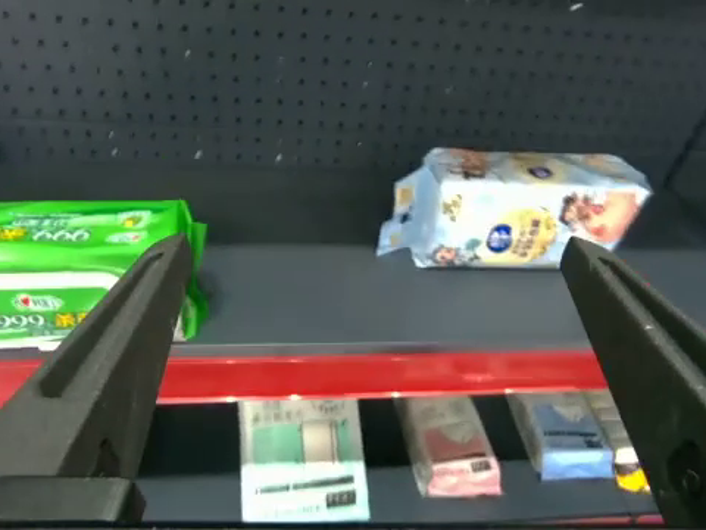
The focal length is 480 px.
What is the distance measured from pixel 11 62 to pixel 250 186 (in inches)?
11.60

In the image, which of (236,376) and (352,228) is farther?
(352,228)

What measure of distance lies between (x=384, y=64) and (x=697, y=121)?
442 millimetres

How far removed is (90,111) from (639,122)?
2.300 ft

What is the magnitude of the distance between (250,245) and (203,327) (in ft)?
0.40

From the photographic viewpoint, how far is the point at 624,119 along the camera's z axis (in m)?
0.65

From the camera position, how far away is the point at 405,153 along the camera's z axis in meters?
0.64

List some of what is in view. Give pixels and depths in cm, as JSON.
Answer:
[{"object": "shelf", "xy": [314, 301], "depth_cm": 44.7}]

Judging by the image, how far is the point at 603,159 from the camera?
489 millimetres

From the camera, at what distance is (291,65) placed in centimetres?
55.9

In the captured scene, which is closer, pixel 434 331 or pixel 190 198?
pixel 434 331

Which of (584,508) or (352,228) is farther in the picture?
(584,508)

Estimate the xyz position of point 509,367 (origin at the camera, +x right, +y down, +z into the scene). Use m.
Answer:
(0.137, 0.090, 0.424)

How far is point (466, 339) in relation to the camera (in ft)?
1.39

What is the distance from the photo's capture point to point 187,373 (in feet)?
1.29

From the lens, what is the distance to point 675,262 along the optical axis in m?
0.54

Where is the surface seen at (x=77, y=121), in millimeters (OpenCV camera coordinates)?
(-334, -173, 574)

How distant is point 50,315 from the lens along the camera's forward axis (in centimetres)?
35.1
